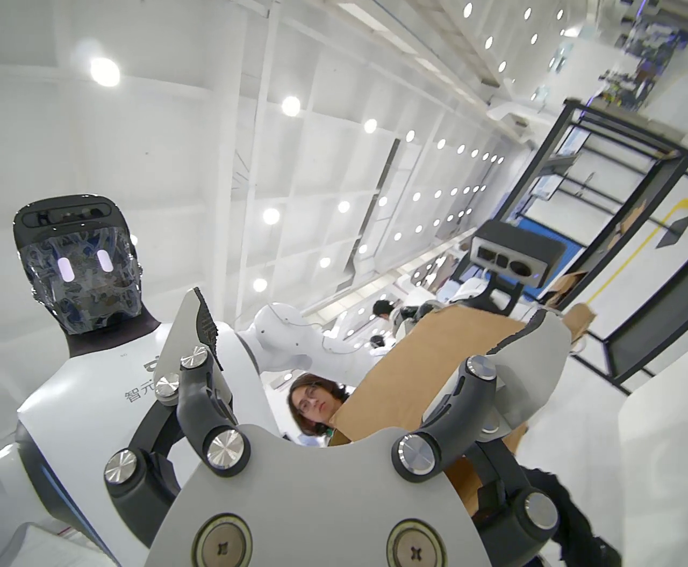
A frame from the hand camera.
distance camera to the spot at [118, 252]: 41 cm
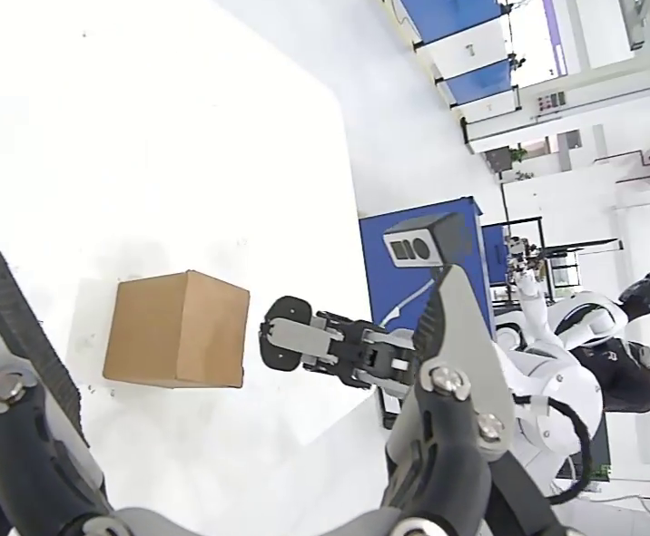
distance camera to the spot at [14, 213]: 27 cm
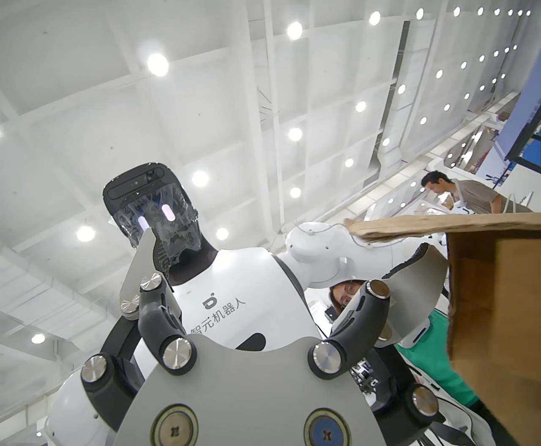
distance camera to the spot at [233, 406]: 5 cm
